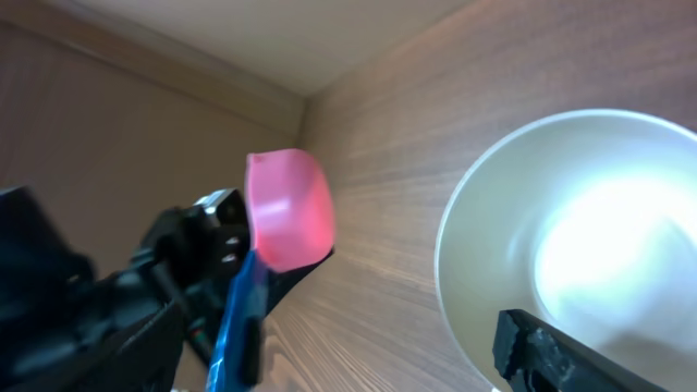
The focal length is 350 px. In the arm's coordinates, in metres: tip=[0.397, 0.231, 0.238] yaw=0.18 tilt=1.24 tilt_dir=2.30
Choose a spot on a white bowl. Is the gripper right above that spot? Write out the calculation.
White bowl: pixel (567, 233)
Where the gripper would land: (650, 361)
Error right in the image ~ -0.021 m
Error up in the image ~ 0.084 m
Image right, in the arm's axes = (cos(yaw), sin(yaw)) = (cos(0.18), sin(0.18)) = (0.984, 0.179)
Image up, in the arm's axes = (-sin(yaw), cos(yaw)) = (-0.179, 0.984)
Move = error right * image right + error up * image up = -0.021 * (0.984, 0.179) + 0.084 * (-0.179, 0.984) = (-0.036, 0.079) m
Target = tip + move = (0.397, 0.231) + (-0.036, 0.079) = (0.361, 0.310) m
Length of the move = sqrt((-0.036)**2 + 0.079**2) = 0.087 m
Lined up (within 0.02 m)? 0.087 >= 0.02, so no
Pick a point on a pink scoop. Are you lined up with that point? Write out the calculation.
Pink scoop: pixel (289, 197)
Where the gripper would land: (650, 361)
Error right in the image ~ -0.068 m
Error up in the image ~ 0.073 m
Image right, in the arm's axes = (cos(yaw), sin(yaw)) = (cos(0.18), sin(0.18)) = (0.984, 0.179)
Image up, in the arm's axes = (-sin(yaw), cos(yaw)) = (-0.179, 0.984)
Move = error right * image right + error up * image up = -0.068 * (0.984, 0.179) + 0.073 * (-0.179, 0.984) = (-0.080, 0.060) m
Target = tip + move = (0.397, 0.231) + (-0.080, 0.060) = (0.317, 0.291) m
Length of the move = sqrt((-0.080)**2 + 0.060**2) = 0.100 m
Lined up (within 0.02 m)? 0.100 >= 0.02, so no
